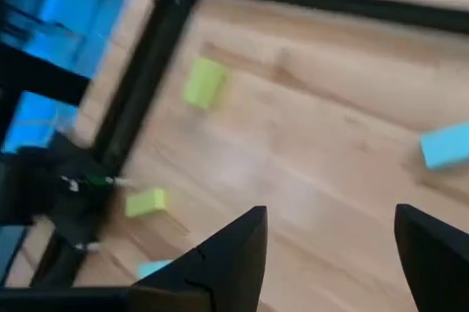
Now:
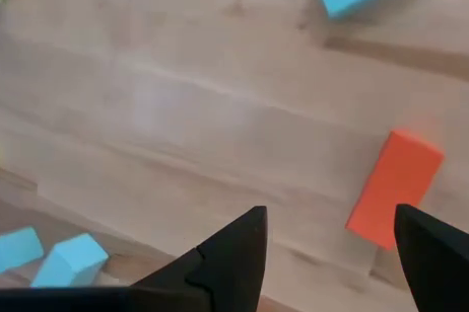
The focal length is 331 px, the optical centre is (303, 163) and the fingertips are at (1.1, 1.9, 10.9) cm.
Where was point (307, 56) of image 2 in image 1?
[403, 187]
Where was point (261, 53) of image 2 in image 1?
[373, 178]
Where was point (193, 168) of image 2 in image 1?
[308, 248]
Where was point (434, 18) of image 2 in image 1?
out of view
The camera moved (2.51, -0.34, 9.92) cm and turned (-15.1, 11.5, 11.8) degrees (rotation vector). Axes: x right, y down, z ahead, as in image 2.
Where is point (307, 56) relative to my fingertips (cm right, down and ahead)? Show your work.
In image 1: (403, 187)
Lens distortion: small
Without the rotation = (403, 187) rotated by (15.1, -11.5, -11.8) degrees = (329, 86)
Shift in y = 86 - 56 = 30 px
Pixels from centre = 86 - 163 = -77 px
Depth = (focal length * move down - pixels from centre * move ahead) / shift = (331 * (-0.34) - (-77) * 9.92) / 30 = (-112.54 - (-763.84)) / 30 = 651.3 / 30 = 21.7 cm
Right of the camera = (x - centre x) * depth / focal length = (307 - 303) * 21.7 / 331 = 0.3 cm
Down from the camera = (y - centre y) * depth / focal length = (56 - 163) * 21.7 / 331 = -7.0 cm
From the fingertips = (right, down, depth) - fingertips = (0.3, -7.0, 21.7) - (1.1, 1.9, 10.9) = (-0.8, -8.9, 10.8) cm
Would the fingertips close on that exact spot? no
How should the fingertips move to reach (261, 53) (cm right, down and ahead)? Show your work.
In image 1: (373, 178)
Lens distortion: small
Without the rotation = (373, 178) rotated by (15.1, -11.5, -11.8) degrees = (299, 83)
Shift in x = 299 - 261 = 38 px
Pixels from centre = 299 - 303 = -4 px
Depth = (focal length * move right - pixels from centre * move ahead) / shift = (331 * 2.51 - (-4) * 9.92) / 38 = (830.81 - (-39.68)) / 38 = 870.49 / 38 = 22.9 cm
Right of the camera = (x - centre x) * depth / focal length = (261 - 303) * 22.9 / 331 = -2.9 cm
Down from the camera = (y - centre y) * depth / focal length = (53 - 163) * 22.9 / 331 = -7.6 cm
From the fingertips = (right, down, depth) - fingertips = (-2.9, -7.6, 22.9) - (1.1, 1.9, 10.9) = (-4.0, -9.5, 12.0) cm
Would the fingertips close on that exact spot? no
